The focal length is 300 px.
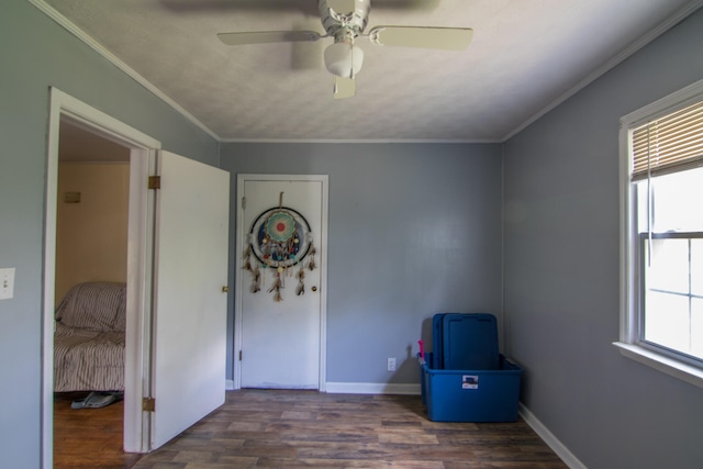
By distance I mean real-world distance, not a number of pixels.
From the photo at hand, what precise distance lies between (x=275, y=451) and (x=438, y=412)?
123 cm

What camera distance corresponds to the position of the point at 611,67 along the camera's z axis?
158 cm

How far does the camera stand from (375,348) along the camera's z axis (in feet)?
9.27

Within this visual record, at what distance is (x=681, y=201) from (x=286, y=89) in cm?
210

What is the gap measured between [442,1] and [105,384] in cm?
350

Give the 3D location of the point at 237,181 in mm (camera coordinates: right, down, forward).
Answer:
(-1086, -504, 2902)

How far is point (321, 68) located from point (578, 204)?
1719 mm

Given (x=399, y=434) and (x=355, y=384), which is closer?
(x=399, y=434)

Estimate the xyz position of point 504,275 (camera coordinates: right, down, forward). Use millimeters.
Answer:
(1402, 372, 2779)

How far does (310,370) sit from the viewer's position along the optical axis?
9.32ft

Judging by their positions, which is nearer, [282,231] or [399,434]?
[399,434]

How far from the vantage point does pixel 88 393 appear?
2.68 m

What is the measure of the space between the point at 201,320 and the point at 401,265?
1728mm

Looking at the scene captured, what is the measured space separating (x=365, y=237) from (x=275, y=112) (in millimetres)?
1312

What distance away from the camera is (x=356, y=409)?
8.30 ft

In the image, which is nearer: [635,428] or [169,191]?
[635,428]

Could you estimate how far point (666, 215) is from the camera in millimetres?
1378

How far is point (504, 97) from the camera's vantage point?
6.58ft

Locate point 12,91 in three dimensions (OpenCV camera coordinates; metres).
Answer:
(-1.30, -0.55, 1.16)

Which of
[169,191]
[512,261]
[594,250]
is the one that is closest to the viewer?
[594,250]

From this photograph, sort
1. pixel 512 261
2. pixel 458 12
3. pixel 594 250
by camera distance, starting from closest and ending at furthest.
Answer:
pixel 458 12, pixel 594 250, pixel 512 261

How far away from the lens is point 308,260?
2.86 meters

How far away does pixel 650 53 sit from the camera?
138 cm
